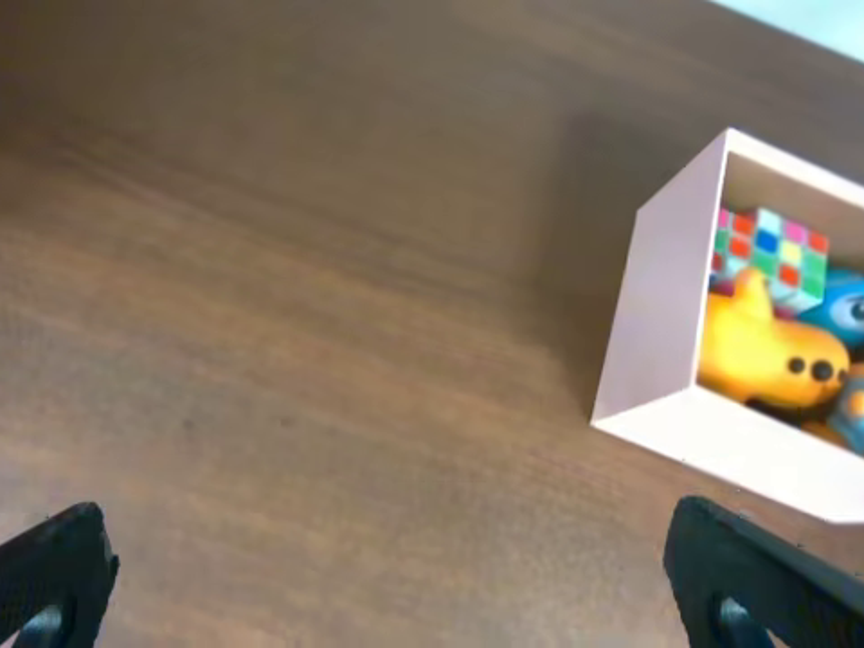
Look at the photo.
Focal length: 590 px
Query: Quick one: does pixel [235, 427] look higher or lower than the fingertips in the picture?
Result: Higher
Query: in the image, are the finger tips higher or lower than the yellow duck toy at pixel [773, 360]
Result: Lower
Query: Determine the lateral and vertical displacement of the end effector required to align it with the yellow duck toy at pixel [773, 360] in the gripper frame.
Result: Right: 23.5 cm, down: 10.7 cm
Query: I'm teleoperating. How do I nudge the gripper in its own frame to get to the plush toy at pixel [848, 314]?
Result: Right: 31.0 cm, down: 9.5 cm, forward: 29.0 cm
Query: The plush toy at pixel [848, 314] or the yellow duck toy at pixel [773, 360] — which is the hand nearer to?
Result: The yellow duck toy
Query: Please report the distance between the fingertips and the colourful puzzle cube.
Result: ~40.4 cm
